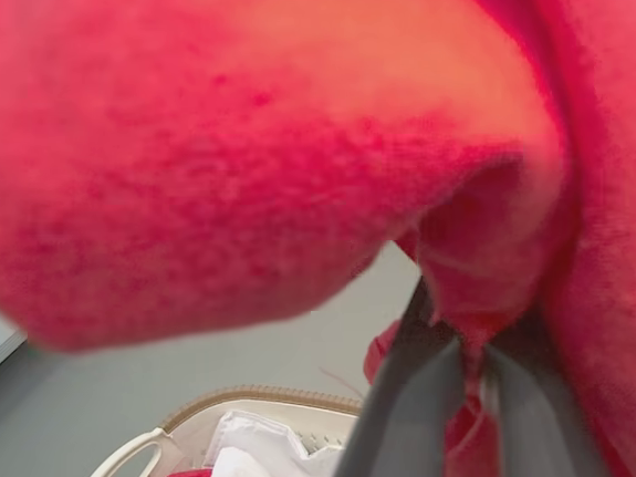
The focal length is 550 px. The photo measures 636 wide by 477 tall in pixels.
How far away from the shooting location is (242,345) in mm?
758

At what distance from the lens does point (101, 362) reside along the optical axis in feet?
2.621

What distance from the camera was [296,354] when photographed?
2.392 feet

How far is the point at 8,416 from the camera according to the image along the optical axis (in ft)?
2.530

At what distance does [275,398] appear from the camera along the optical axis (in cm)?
49.9

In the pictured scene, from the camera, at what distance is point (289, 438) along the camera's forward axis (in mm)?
510

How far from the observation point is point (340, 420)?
480 millimetres

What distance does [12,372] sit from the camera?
0.833 meters

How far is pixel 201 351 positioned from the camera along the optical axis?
772 mm
